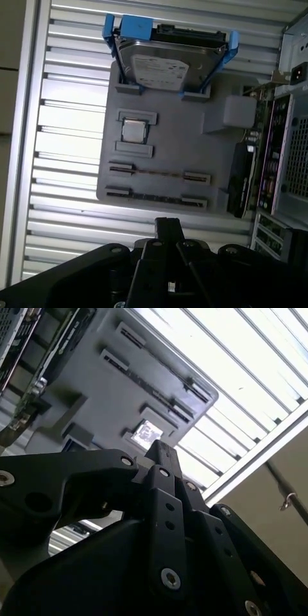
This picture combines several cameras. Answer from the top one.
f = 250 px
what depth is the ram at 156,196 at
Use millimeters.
371 millimeters
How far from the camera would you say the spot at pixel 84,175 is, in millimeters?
377 millimeters
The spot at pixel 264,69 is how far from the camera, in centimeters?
37.8 centimeters
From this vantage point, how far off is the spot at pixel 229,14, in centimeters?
37.4 centimeters
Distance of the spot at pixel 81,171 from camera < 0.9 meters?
Yes
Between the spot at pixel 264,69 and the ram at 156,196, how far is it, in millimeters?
247 millimeters
